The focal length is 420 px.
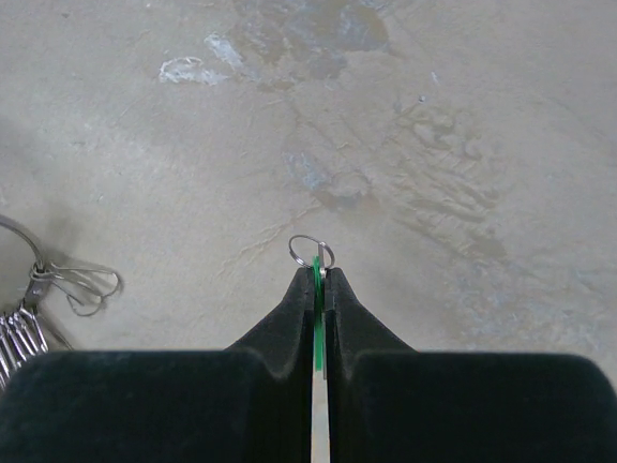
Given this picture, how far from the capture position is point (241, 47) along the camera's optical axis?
0.21m

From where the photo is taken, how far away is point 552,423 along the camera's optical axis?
0.098 feet

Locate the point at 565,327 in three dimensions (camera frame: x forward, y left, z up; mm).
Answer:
(225, -142, -53)

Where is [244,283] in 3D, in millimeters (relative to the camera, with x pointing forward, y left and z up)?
(218, 33, -27)

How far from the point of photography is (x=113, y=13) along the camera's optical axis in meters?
0.21

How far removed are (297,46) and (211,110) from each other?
54mm

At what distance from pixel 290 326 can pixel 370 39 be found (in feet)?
0.57

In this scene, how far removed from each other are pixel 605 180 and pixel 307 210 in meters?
0.16

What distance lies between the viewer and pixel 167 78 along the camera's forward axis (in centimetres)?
21.2

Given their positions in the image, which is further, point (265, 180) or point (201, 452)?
point (265, 180)

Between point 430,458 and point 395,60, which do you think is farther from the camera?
point 395,60

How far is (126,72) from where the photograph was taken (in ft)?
0.69

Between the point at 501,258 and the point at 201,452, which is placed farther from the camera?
the point at 501,258

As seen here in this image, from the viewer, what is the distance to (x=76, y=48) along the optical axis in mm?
210

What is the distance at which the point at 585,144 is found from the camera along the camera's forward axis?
0.22 meters

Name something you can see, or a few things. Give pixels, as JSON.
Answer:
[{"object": "bent wire clip", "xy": [83, 280]}, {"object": "small ring", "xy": [309, 252]}]

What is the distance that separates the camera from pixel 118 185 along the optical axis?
0.21 metres

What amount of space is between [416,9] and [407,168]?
0.08 metres
